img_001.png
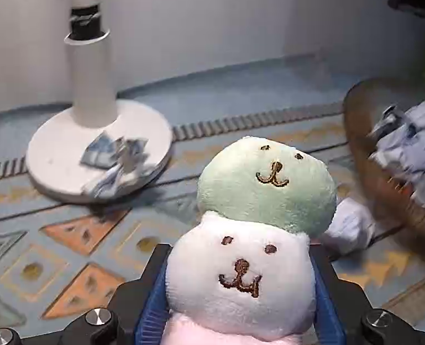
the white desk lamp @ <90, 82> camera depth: 31.9 cm
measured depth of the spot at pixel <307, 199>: 11.3 cm
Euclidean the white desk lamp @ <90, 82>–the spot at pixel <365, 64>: 45.8 cm
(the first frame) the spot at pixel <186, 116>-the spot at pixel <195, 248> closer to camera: The spot at pixel <195, 248>
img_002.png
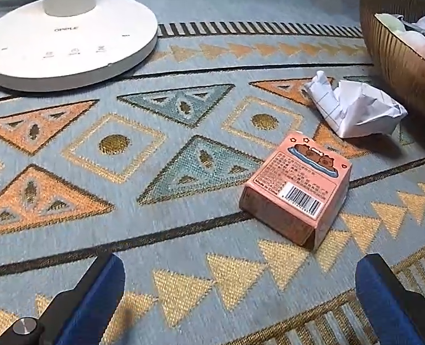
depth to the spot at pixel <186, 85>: 24.0 cm
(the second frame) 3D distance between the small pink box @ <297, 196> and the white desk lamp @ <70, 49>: 18.9 cm
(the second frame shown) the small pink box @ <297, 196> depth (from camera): 15.9 cm
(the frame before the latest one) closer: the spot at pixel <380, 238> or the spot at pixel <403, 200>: The spot at pixel <403, 200>
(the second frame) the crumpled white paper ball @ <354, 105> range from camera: 20.9 cm
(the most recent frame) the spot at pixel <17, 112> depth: 19.6 cm
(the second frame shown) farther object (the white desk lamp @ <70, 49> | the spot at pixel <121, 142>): The white desk lamp @ <70, 49>
